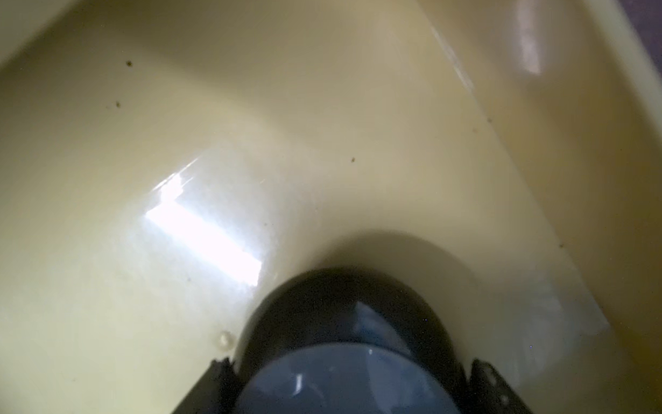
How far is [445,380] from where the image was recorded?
7.7cm

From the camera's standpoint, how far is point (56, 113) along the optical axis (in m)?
0.107

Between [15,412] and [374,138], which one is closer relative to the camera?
[374,138]

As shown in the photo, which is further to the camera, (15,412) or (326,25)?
(15,412)

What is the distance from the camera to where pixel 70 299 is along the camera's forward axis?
0.386 feet

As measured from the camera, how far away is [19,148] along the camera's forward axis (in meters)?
0.110

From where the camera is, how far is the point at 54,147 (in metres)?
0.109

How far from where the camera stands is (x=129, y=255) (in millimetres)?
114

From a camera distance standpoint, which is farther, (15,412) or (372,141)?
(15,412)

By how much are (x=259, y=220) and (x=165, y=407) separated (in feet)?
0.211

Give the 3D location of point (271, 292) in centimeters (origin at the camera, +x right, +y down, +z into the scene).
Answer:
(-1.7, 2.3, 11.0)

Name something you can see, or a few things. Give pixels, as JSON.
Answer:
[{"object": "drawer", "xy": [483, 23]}]

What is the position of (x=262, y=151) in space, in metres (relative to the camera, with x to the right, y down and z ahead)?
(-0.019, -0.015, 0.104)

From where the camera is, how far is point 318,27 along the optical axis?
9.8 centimetres

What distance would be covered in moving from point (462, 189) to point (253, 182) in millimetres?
60

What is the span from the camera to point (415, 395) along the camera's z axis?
0.070 meters
